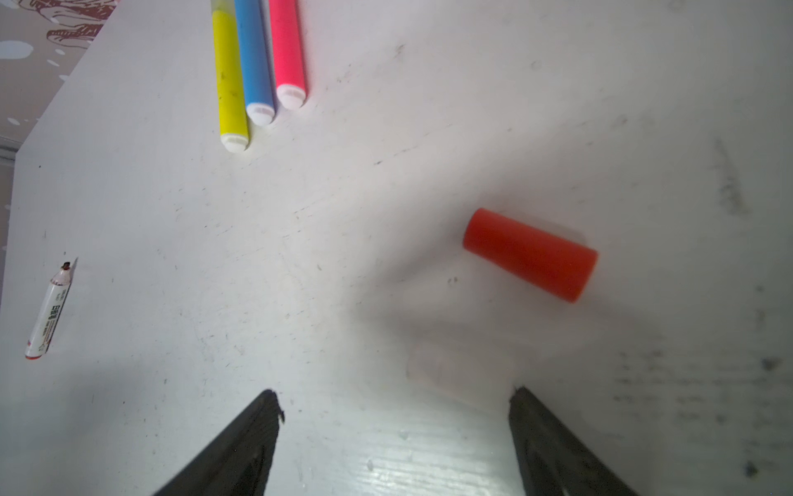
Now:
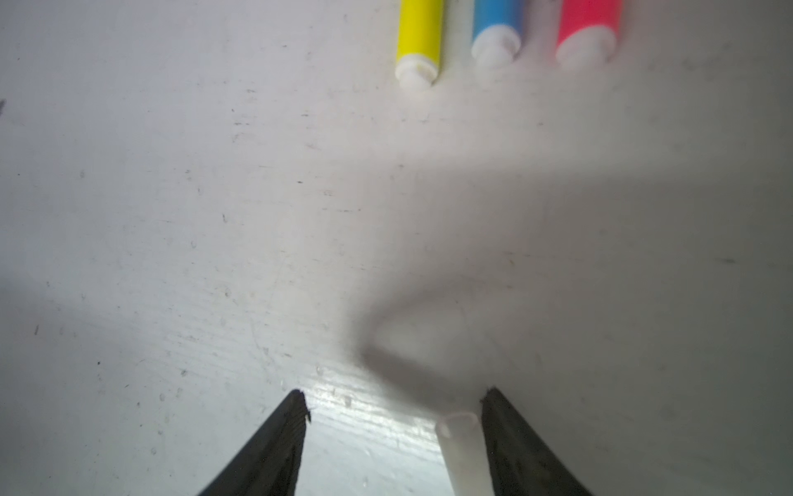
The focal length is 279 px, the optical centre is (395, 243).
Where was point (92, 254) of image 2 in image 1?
[121, 326]
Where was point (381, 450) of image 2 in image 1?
[267, 371]
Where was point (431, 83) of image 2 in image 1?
[247, 144]
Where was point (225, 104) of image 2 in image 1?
[172, 202]
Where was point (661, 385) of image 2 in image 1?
[374, 246]
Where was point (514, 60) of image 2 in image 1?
[277, 115]
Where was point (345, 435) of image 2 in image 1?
[249, 372]
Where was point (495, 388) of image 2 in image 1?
moved
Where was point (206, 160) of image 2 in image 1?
[167, 238]
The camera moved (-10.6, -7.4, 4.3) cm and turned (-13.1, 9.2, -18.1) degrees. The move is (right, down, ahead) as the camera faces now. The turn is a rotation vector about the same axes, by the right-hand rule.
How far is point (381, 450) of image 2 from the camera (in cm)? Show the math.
Match in image 1: (267, 371)
Lens distortion: small, but non-square pixels can throw off triangulation
Estimated depth ≈ 11.1 cm
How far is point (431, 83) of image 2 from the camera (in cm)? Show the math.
Match in image 1: (247, 144)
Lens distortion: small, but non-square pixels can throw off triangulation
Estimated depth ≈ 10.1 cm
